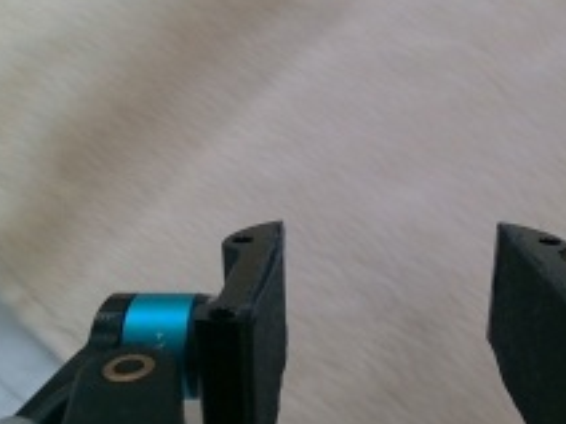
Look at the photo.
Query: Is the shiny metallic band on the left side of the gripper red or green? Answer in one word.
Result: Blue
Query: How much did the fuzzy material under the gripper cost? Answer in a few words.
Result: Can't tell from the photo.
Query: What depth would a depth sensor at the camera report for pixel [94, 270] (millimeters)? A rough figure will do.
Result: It's 166 millimeters away.
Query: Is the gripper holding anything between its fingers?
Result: No, there is nothing between the fingers.
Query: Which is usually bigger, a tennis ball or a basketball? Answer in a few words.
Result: A basketball is bigger.
